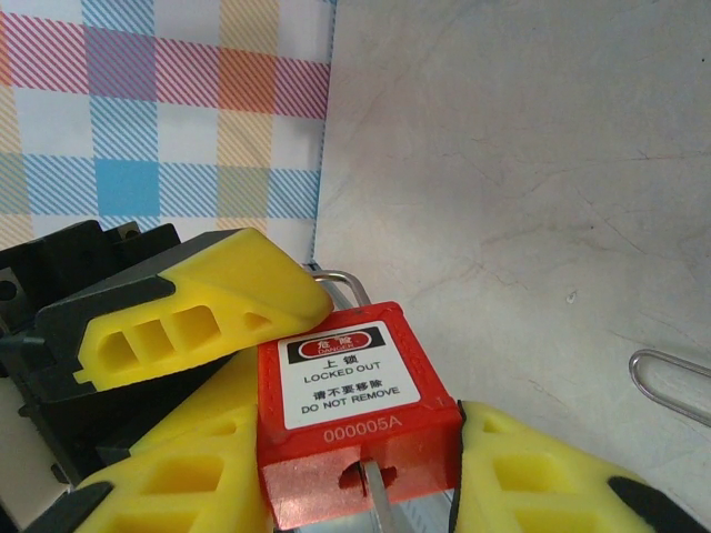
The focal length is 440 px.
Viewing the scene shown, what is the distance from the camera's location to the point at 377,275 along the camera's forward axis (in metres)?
0.54

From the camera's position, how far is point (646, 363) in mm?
236

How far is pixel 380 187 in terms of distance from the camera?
1.711 feet

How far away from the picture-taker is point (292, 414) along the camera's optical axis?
85 millimetres

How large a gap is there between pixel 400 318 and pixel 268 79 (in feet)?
2.19

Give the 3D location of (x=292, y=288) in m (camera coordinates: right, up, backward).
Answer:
(-0.015, -0.005, -0.111)

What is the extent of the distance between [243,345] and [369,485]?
0.04 meters

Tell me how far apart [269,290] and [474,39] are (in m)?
0.34

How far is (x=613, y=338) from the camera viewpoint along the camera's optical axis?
0.25 metres

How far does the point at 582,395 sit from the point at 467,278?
0.441ft

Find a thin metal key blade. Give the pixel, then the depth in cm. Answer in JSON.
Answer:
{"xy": [377, 498], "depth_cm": 7.8}

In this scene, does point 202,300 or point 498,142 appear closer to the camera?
point 202,300

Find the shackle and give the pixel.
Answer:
[347,281]

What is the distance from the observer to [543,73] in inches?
11.52

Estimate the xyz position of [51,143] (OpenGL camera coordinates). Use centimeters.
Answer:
(-41.9, 17.5, -60.7)

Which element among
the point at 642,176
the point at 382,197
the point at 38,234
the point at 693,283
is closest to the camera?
the point at 693,283

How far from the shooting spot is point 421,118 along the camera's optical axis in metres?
0.44

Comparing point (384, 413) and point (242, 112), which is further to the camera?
point (242, 112)

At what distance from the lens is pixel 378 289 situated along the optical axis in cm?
53.6
